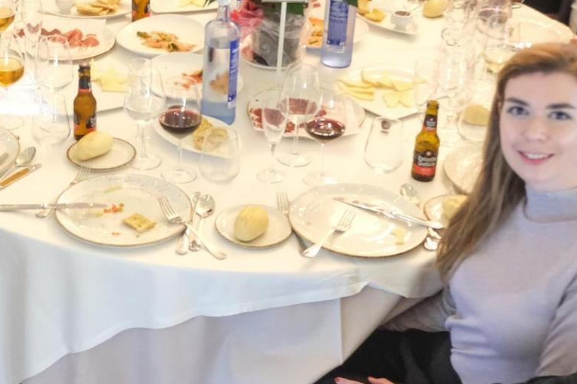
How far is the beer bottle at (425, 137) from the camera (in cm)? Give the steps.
Endpoints: (433, 99), (421, 182)
Physical size: about 16.5 cm
Size in the image = sqrt((433 - 421)^2 + (182 - 99)^2) = 84 px
Focal length: about 1050 px
Depth = focal length * physical size / size in the image = 1050 * 16.5 / 84 = 206.2 cm
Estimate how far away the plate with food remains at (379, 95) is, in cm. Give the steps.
Endpoints: (341, 83), (428, 97)
Physical size: about 20.1 cm
Size in the image = sqrt((428 - 341)^2 + (97 - 83)^2) = 88 px
Depth = focal length * physical size / size in the image = 1050 * 20.1 / 88 = 239.8 cm
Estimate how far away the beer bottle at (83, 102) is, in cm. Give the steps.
Endpoints: (84, 63), (83, 136)
Physical size: about 15.1 cm
Size in the image = sqrt((84 - 83)^2 + (136 - 63)^2) = 73 px
Depth = focal length * physical size / size in the image = 1050 * 15.1 / 73 = 217.2 cm
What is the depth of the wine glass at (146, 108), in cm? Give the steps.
Endpoints: (145, 61), (145, 169)
Physical size: about 22.5 cm
Size in the image = 169 - 61 = 108 px
Depth = focal length * physical size / size in the image = 1050 * 22.5 / 108 = 218.8 cm
